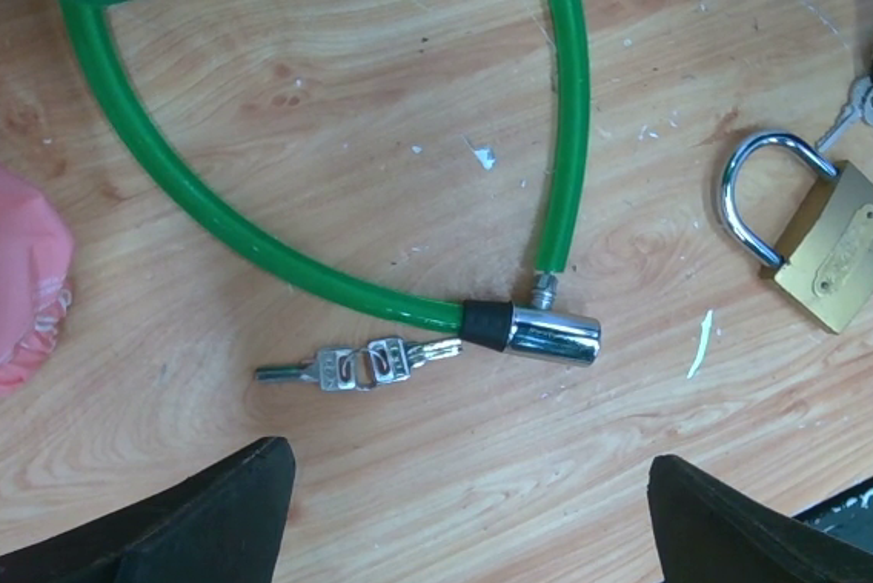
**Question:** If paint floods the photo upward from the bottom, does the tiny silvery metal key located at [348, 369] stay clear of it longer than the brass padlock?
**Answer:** no

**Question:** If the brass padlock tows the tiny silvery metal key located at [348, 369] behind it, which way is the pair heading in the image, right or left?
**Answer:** right

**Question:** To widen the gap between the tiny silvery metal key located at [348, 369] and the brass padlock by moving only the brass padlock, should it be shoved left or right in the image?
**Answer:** right

